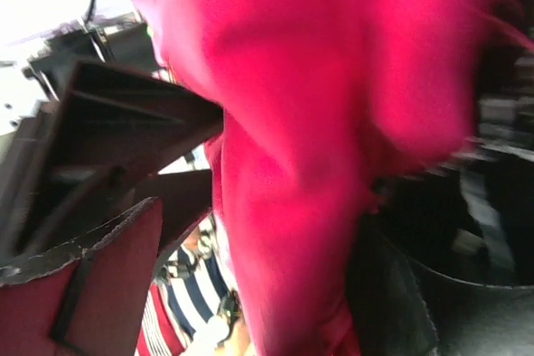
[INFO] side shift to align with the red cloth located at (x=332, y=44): right: 2 cm
